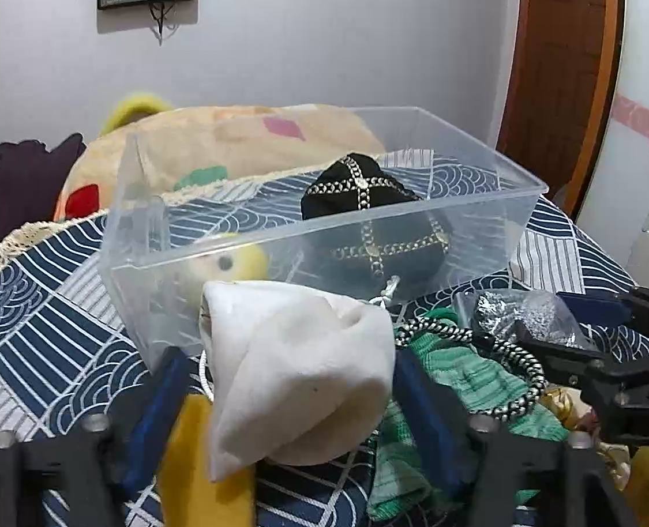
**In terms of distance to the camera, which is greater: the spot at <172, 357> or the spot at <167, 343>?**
spot at <167, 343>

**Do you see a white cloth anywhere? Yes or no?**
yes

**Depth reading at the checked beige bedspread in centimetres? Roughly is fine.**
not in this picture

